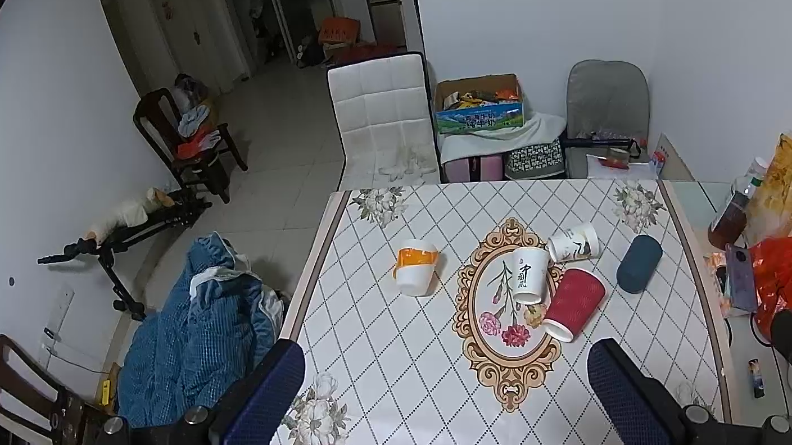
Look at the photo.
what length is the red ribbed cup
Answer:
Roughly 13 centimetres
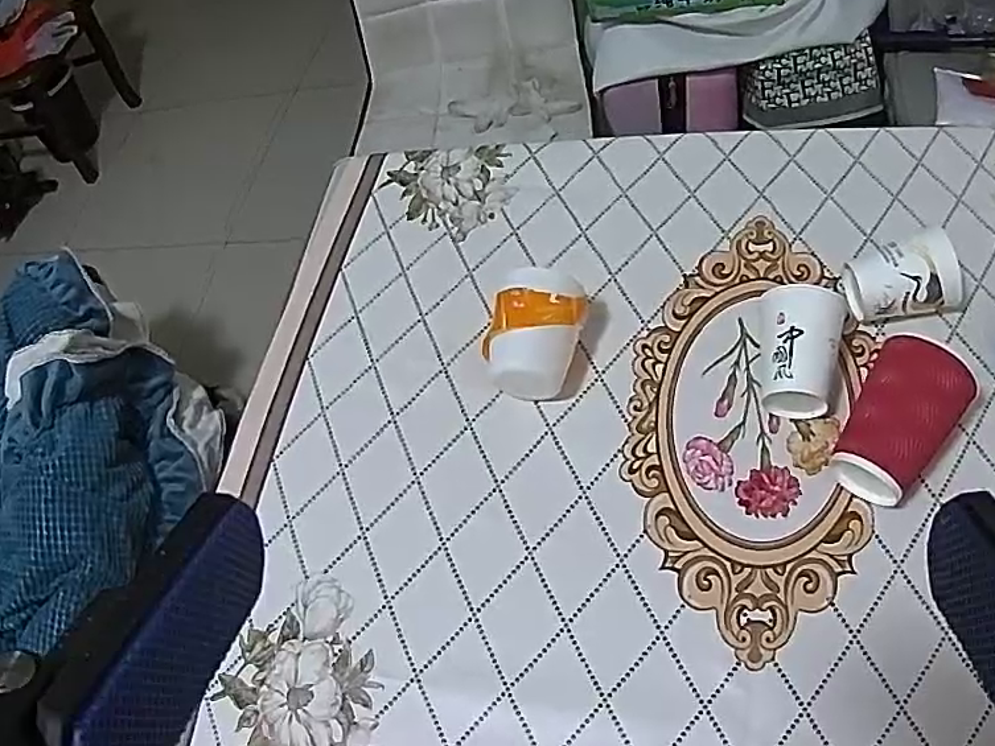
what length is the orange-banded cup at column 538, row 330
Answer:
Roughly 11 centimetres
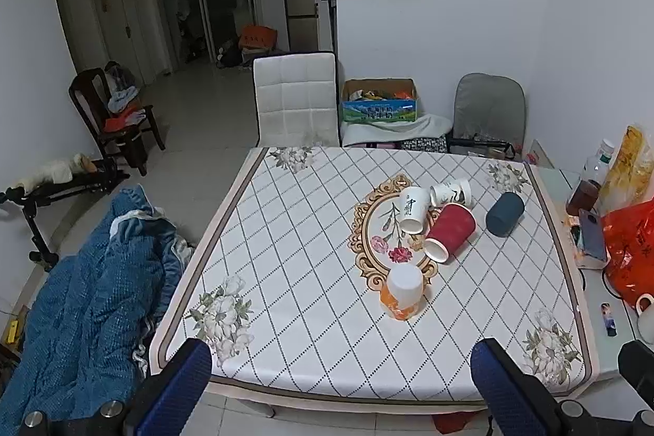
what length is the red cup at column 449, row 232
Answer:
Roughly 14 centimetres
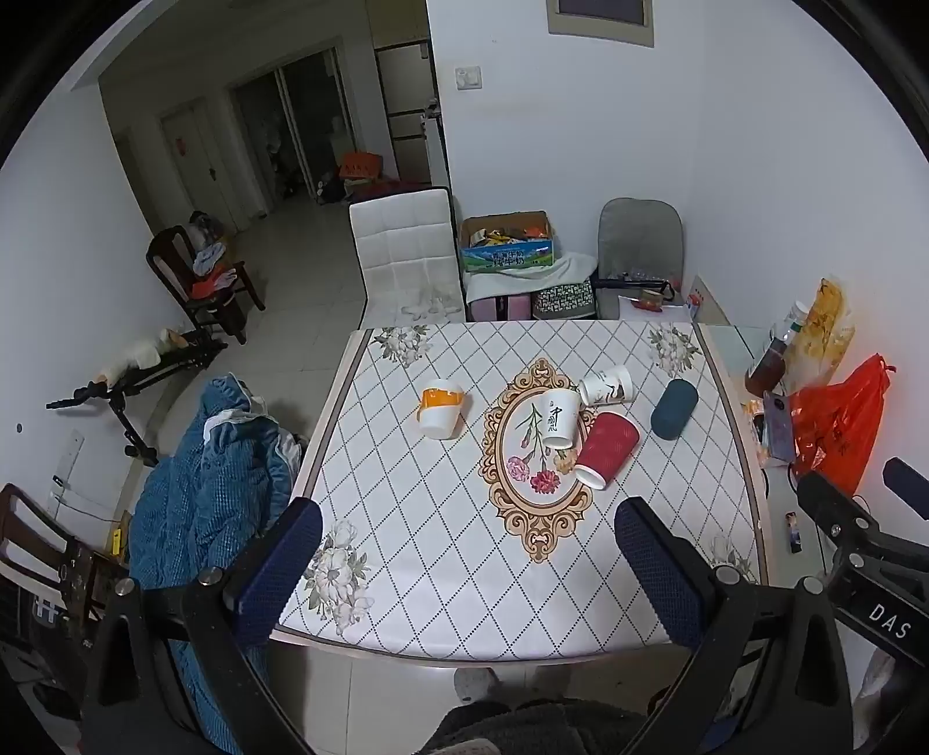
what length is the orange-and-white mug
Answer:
Roughly 11 centimetres
